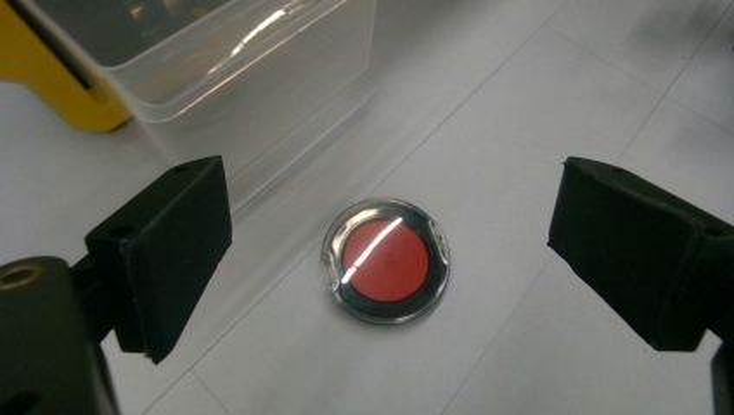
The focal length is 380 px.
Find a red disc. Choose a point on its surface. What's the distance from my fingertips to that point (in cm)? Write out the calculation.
Where the fingertips would meet: pixel (383, 191), depth: about 10.8 cm
Red disc: pixel (386, 255), depth: about 18.3 cm
Ahead = object depth - fingertip depth = 18.3 - 10.8 = 7.5 cm
Right of the fingertips: about 0.5 cm
Down from the fingertips: about 2.8 cm
Straight-line distance = sqrt(ahead^2 + right^2 + down^2) = sqrt(7.5^2 + 0.5^2 + 2.8^2) = 8.0 cm
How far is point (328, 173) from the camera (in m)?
0.21
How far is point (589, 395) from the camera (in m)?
0.17
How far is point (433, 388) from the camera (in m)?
0.16
